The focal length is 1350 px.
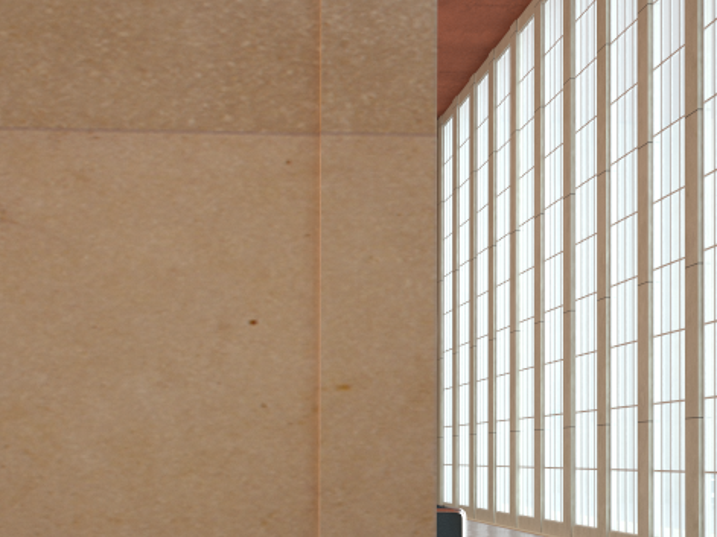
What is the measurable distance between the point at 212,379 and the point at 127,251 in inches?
28.1

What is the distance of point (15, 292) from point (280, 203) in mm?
1300

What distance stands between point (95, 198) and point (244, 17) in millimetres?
1104

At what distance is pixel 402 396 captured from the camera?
20.7 feet

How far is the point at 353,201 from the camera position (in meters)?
6.40

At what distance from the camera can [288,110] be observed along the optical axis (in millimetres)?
6446

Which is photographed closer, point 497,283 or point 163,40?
point 163,40

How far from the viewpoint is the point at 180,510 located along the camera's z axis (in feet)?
20.1

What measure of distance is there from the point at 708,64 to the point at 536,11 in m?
15.1

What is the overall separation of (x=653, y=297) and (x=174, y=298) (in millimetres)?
29394

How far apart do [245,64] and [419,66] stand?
32.1 inches

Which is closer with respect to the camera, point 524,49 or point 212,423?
point 212,423

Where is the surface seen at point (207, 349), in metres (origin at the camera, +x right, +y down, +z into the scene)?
(-0.70, 0.37, 6.24)

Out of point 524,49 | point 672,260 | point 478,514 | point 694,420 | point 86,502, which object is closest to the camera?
point 86,502

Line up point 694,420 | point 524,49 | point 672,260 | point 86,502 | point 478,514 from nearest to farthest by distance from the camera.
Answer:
point 86,502 → point 694,420 → point 672,260 → point 524,49 → point 478,514

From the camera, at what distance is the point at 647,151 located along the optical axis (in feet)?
115

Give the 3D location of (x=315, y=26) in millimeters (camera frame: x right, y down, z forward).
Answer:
(-207, -1125, 6517)

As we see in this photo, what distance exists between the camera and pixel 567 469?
40.7m

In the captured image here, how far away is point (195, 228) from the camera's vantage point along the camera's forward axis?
6307mm

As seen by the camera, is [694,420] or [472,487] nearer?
[694,420]

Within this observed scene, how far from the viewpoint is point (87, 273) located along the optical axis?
621cm

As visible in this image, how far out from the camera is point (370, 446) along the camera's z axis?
20.5ft

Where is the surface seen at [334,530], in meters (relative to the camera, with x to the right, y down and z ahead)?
(-0.11, 1.21, 6.17)
